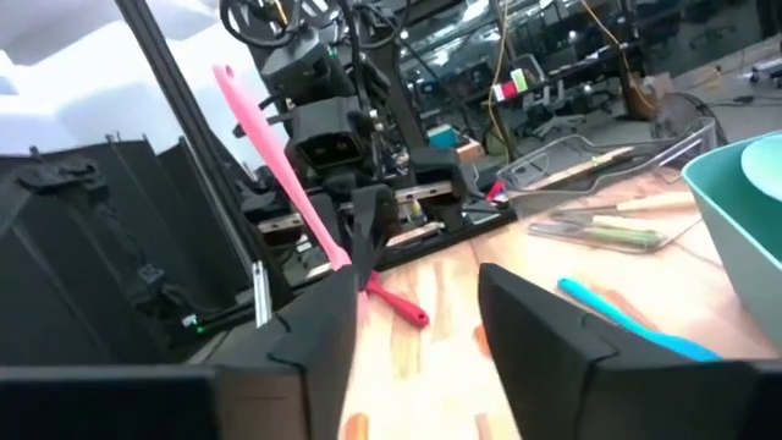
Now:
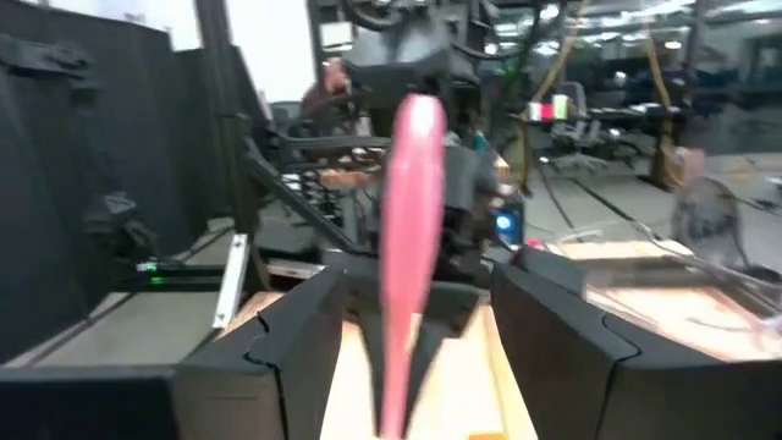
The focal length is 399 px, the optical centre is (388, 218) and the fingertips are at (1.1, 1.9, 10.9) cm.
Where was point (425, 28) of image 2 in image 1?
[309, 36]
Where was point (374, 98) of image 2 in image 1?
[288, 90]
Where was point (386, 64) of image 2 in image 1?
[287, 65]
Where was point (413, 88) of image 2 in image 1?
[308, 74]
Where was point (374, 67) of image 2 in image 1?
[280, 70]
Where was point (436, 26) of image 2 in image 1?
[315, 33]
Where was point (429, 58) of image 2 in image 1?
[311, 51]
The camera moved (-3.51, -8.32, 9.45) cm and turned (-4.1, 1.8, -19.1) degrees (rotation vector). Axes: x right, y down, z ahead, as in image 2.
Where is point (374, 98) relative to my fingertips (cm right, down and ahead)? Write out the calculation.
Match in image 1: (288, 90)
Lens distortion: small
Without the rotation = (288, 90) rotated by (4.1, -1.8, 19.1) degrees = (326, 28)
Disparity in y = 28 - 98 = -70 px
Pixels from centre = 28 - 218 = -190 px
Depth = (focal length × move down - pixels from centre × move ahead) / disparity = (399 × (-8.32) - (-190) × 9.45) / (-70) = (-3319.68 - (-1795.5)) / (-70) = -1524.18 / (-70) = 21.8 cm
Right of the camera = (x - centre x) × depth / focal length = (374 - 388) × 21.8 / 399 = -0.8 cm
Down from the camera = (y - centre y) × depth / focal length = (98 - 218) × 21.8 / 399 = -6.6 cm
Offset = (right, down, depth) - fingertips = (-0.8, -6.6, 21.8) - (1.1, 1.9, 10.9) = (-1.9, -8.5, 10.9) cm
Between the fingers? no
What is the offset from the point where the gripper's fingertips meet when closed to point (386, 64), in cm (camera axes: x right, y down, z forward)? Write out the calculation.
Match in image 1: (287, 65)
Lens distortion: small
Without the rotation = (287, 65) rotated by (4.1, -1.8, 19.1) degrees = (333, 2)
Disparity in y = 2 - 64 = -62 px
Pixels from centre = 2 - 218 = -216 px
Depth = (focal length × move down - pixels from centre × move ahead) / disparity = (399 × (-8.32) - (-216) × 9.45) / (-62) = (-3319.68 - (-2041.2)) / (-62) = -1278.48 / (-62) = 20.6 cm
Right of the camera = (x - centre x) × depth / focal length = (386 - 388) × 20.6 / 399 = -0.1 cm
Down from the camera = (y - centre y) × depth / focal length = (64 - 218) × 20.6 / 399 = -8.0 cm
Offset = (right, down, depth) - fingertips = (-0.1, -8.0, 20.6) - (1.1, 1.9, 10.9) = (-1.2, -9.9, 9.7) cm
Between the fingers? no
